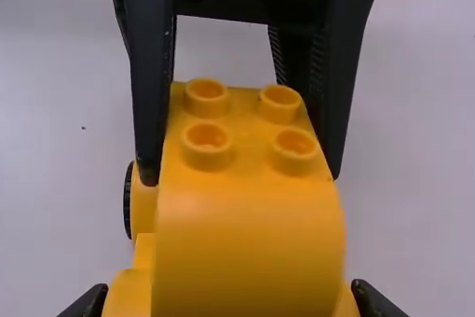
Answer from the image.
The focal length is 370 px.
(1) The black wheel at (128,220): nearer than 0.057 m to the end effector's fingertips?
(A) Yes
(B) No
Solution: (A)
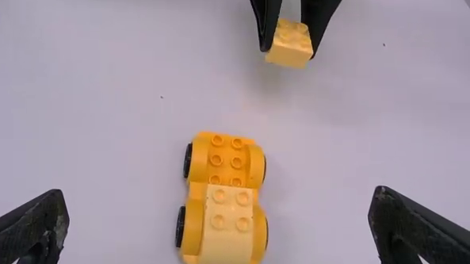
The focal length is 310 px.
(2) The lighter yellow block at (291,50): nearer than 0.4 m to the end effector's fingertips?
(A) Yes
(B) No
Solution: (A)
